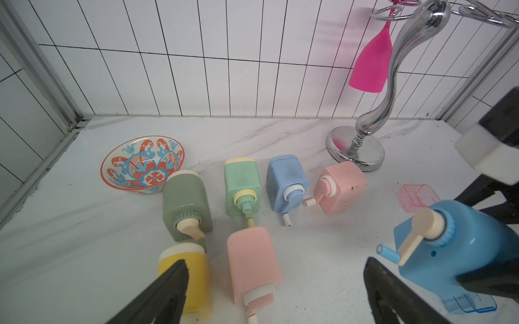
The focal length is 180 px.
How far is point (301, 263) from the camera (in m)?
0.277
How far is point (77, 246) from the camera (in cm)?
25.1
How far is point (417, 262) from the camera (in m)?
0.184
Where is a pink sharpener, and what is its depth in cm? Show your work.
Location: (253, 261)
Edge pixels: (231, 278), (280, 271)
Apparent size = sqrt((280 - 231)^2 + (278 - 271)^2) = 49 px
Real size: about 5.1 cm
Depth = focal length * real size / apparent size = 180 * 5.1 / 49 = 18.7 cm
